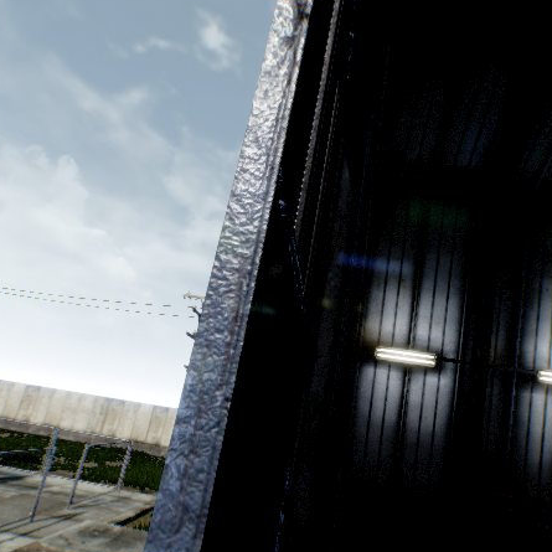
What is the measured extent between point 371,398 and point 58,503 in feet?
41.1

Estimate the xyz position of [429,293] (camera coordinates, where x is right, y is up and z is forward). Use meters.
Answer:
(4.56, -0.53, 11.39)

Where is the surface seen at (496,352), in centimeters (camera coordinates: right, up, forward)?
(635, -222, 1087)

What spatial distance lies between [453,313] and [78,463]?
23413 mm

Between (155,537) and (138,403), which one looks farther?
(138,403)

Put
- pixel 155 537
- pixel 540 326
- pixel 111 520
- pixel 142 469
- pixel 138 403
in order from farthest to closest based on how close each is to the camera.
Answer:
pixel 138 403 > pixel 142 469 > pixel 111 520 > pixel 540 326 > pixel 155 537

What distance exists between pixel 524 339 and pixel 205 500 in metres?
11.9

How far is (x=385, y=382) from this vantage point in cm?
1125

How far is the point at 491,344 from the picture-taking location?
1091 centimetres

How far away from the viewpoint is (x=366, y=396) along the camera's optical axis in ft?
37.0

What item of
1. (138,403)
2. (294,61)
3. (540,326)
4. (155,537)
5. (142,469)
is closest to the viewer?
(155,537)

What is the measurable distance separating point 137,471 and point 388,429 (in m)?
16.9

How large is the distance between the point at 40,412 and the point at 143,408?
27.9 feet

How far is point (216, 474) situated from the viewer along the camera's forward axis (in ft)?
5.22

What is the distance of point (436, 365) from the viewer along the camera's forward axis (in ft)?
36.4

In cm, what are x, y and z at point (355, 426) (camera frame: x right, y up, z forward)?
(233, -437, 1121)

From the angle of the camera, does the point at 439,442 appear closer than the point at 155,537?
No

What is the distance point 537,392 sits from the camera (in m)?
10.5

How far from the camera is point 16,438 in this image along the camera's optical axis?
2992 centimetres

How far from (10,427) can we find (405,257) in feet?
116

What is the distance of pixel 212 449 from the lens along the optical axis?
162cm

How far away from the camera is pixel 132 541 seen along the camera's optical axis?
1081 centimetres

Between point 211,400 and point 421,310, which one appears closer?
point 211,400
